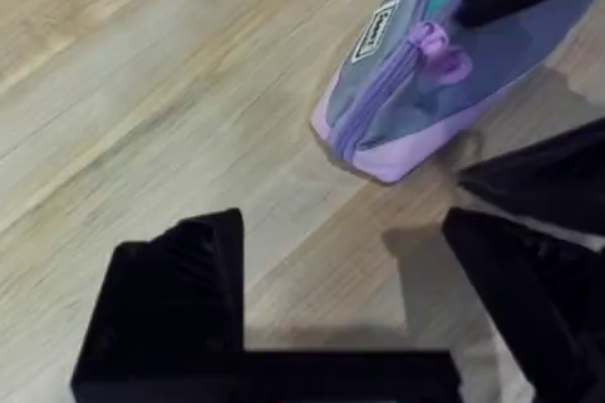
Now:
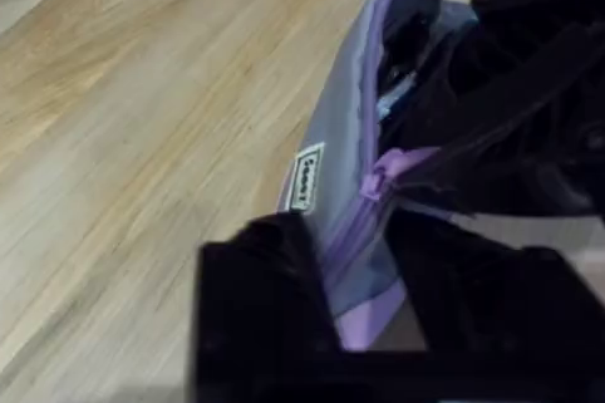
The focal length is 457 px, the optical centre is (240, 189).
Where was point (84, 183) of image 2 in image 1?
[192, 21]
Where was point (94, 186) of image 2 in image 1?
[200, 24]
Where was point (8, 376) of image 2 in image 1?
[117, 148]
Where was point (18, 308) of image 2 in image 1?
[130, 103]
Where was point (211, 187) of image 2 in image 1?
[295, 40]
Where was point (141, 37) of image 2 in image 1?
out of view
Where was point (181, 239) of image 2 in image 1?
[263, 75]
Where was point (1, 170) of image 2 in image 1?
[129, 0]
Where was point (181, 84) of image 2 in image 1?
out of view
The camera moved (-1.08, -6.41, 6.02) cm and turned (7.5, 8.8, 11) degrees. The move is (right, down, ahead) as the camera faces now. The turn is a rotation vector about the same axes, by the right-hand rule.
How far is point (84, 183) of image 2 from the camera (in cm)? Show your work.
Same point in image 1: (192, 21)
Lens distortion: small
Corrected for the turn = (192, 21) rotated by (-7.5, -8.8, -11) degrees = (97, 100)
Disparity in y = 100 - 183 = -83 px
Pixels from centre = 100 - 189 = -89 px
Depth = (focal length * move down - pixels from centre * move ahead) / disparity = (457 * (-6.41) - (-89) * 6.02) / (-83) = (-2929.37 - (-535.78)) / (-83) = -2393.59 / (-83) = 28.8 cm
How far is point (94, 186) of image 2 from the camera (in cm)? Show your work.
Same point in image 1: (200, 24)
Lens distortion: small
Corrected for the turn = (200, 24) rotated by (-7.5, -8.8, -11) degrees = (106, 102)
Disparity in y = 102 - 186 = -84 px
Pixels from centre = 102 - 189 = -87 px
Depth = (focal length * move down - pixels from centre * move ahead) / disparity = (457 * (-6.41) - (-87) * 6.02) / (-84) = (-2929.37 - (-523.74)) / (-84) = -2405.63 / (-84) = 28.6 cm
